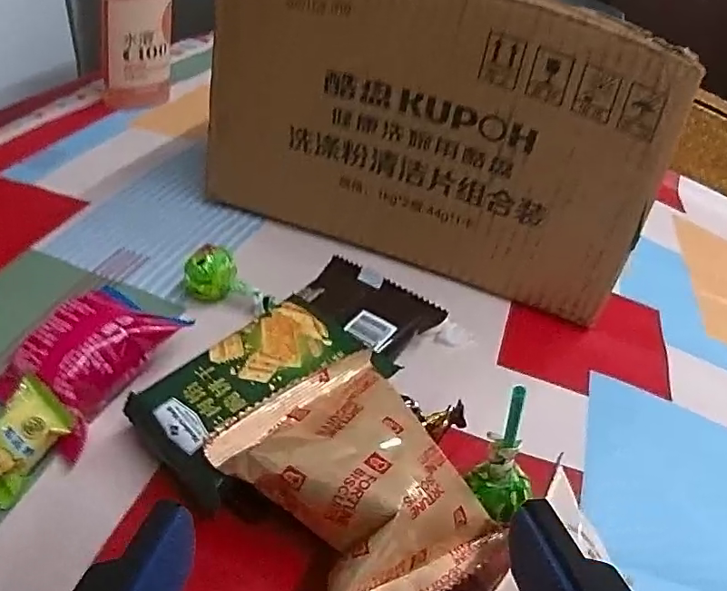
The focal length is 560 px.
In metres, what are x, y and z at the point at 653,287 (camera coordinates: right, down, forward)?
(0.193, -0.009, 0.339)

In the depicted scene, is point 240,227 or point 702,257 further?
point 702,257

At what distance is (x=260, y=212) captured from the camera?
12.43 inches

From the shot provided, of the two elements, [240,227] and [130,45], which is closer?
[240,227]

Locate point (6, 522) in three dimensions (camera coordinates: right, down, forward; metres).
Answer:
(-0.122, 0.074, 0.151)

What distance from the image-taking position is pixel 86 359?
0.590ft

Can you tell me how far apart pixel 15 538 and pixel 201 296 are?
0.136 metres

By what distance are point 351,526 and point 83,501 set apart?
96mm

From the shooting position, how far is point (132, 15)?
1.291 ft

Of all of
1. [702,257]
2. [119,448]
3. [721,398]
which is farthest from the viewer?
[702,257]

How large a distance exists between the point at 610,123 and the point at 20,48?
1.110 m

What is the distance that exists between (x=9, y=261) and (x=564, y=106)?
286mm

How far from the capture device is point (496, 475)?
17.2 cm

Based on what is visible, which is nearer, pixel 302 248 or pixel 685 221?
pixel 302 248

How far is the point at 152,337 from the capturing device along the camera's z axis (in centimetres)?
19.9

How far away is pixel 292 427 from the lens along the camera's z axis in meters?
0.165

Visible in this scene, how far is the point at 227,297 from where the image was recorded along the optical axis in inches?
10.24

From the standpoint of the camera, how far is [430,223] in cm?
28.1

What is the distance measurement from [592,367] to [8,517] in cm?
26.4

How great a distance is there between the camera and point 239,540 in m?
0.166

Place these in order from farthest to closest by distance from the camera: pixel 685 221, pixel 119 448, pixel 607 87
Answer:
pixel 685 221 → pixel 607 87 → pixel 119 448

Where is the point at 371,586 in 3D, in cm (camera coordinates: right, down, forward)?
(0.3, 7.9, 13.7)

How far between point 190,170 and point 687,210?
44.1cm
